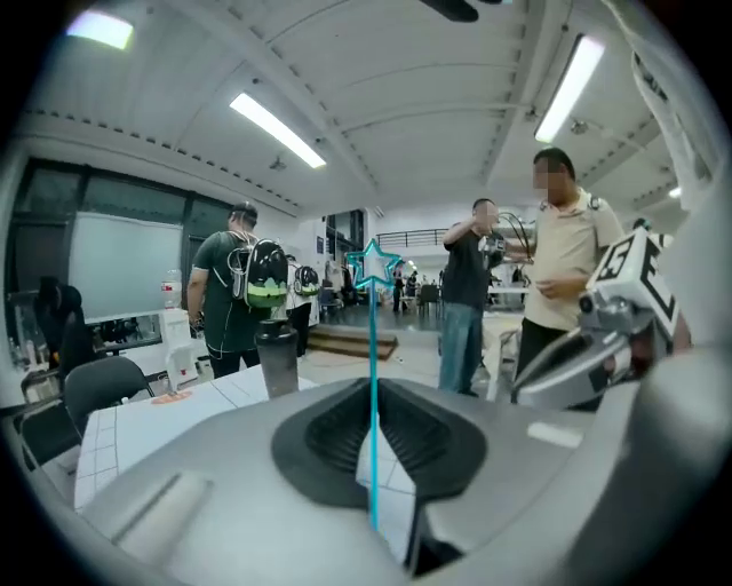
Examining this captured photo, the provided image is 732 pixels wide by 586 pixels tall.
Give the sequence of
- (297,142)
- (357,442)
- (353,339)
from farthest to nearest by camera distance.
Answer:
1. (353,339)
2. (297,142)
3. (357,442)

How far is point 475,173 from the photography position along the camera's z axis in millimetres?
2283

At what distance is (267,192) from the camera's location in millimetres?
2694

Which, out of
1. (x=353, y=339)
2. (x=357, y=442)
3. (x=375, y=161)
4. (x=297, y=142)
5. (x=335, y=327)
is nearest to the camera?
(x=357, y=442)

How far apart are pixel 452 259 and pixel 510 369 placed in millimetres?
1730

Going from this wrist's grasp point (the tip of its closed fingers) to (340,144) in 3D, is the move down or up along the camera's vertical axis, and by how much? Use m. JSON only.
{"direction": "up", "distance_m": 1.800}

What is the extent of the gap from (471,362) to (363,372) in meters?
1.339

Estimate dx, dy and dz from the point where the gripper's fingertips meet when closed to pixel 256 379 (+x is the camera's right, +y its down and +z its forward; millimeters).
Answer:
(-358, 211, 330)

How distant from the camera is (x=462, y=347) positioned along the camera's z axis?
3.955 ft

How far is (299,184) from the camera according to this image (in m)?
2.656

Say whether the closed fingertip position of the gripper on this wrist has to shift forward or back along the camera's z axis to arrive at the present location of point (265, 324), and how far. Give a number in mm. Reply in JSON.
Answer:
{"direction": "forward", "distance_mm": 202}

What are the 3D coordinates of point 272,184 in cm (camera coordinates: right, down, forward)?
(-174.4, -194.2, 252.8)

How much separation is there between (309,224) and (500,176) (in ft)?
13.767

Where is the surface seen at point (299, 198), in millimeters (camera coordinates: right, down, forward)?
(-1482, -1972, 3155)

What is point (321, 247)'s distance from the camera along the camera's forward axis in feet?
14.329

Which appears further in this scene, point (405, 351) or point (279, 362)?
point (405, 351)

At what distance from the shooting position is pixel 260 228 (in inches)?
107.87

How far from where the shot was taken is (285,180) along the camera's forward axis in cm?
246.0

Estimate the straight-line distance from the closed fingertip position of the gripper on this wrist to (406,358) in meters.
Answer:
2.480

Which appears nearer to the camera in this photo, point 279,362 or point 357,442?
point 357,442

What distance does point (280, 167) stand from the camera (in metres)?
1.657

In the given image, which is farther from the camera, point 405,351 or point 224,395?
point 405,351

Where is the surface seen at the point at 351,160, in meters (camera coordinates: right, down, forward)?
(-0.248, -1.746, 1.926)

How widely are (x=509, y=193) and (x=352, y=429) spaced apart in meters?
3.825

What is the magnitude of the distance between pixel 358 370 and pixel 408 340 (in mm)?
1269

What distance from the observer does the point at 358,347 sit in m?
2.711

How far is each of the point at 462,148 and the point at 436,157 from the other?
0.404 metres
